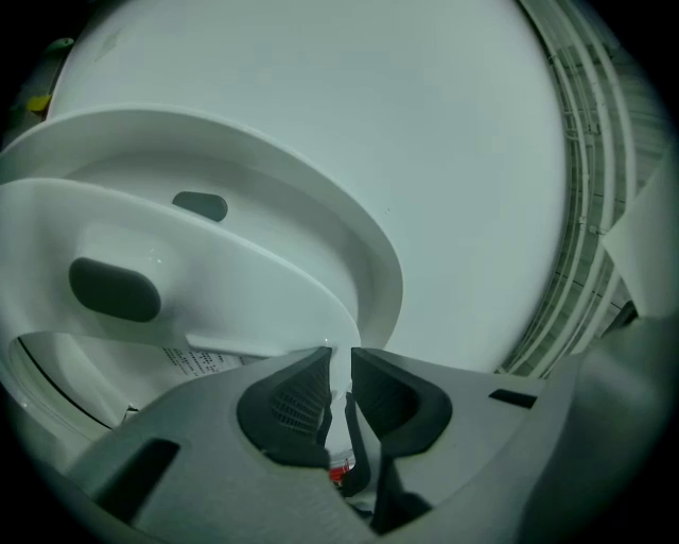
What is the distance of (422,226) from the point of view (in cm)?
17.4

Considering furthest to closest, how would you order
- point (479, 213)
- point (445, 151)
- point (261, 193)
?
point (479, 213) → point (445, 151) → point (261, 193)

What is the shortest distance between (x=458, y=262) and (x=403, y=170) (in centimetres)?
17.5

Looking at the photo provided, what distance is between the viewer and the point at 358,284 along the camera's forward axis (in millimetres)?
187

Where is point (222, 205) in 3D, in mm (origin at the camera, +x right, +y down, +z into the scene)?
(-96, -53, 109)

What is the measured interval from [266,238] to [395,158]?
0.450ft

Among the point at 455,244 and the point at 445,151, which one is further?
the point at 455,244

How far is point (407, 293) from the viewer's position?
0.207 metres

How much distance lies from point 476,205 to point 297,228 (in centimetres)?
25.9

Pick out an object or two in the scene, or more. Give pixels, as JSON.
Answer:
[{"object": "seat", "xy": [234, 281]}]

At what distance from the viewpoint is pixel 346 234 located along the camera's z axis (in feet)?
0.468

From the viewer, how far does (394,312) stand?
0.628 ft

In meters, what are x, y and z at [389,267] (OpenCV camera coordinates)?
(0.052, -0.003, 0.161)

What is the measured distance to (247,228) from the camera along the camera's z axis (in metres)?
0.111

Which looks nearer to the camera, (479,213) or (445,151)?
(445,151)

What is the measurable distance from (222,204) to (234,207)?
2.5cm

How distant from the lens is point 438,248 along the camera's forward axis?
195mm

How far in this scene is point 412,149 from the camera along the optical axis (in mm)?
131
